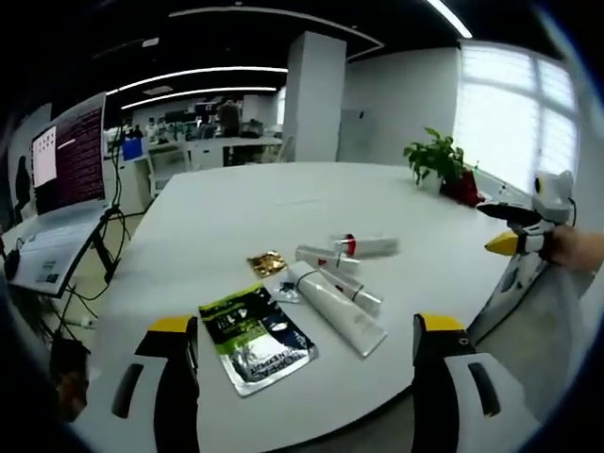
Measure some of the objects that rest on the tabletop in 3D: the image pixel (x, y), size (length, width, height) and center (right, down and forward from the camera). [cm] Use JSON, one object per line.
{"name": "white tube", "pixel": [353, 324], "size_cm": [18.4, 4.3, 3.0], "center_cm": [4.4, 11.9, 28.3]}

